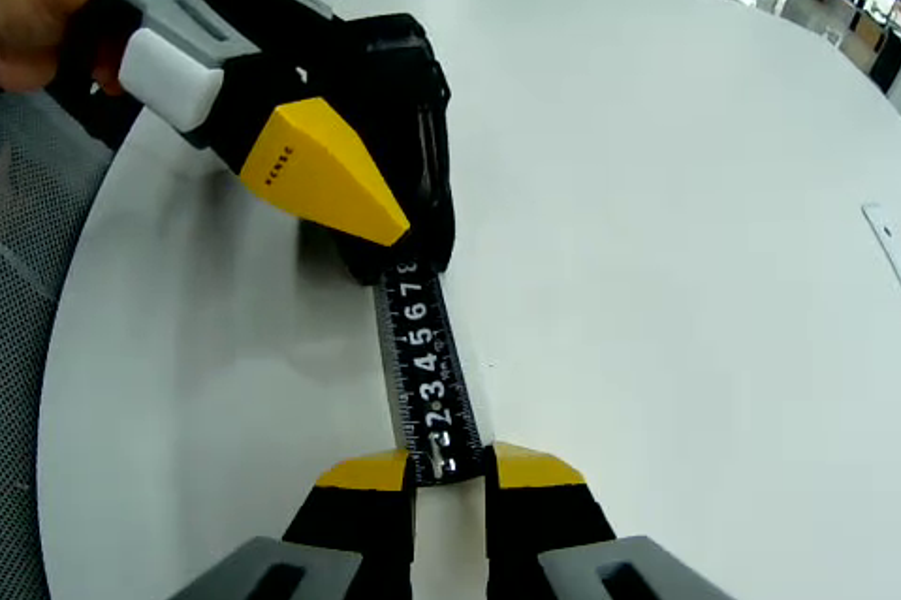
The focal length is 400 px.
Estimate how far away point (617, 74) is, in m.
0.25
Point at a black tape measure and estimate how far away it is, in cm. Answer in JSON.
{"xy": [431, 405], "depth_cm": 11.8}
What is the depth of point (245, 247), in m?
0.17
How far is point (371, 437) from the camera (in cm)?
12.8
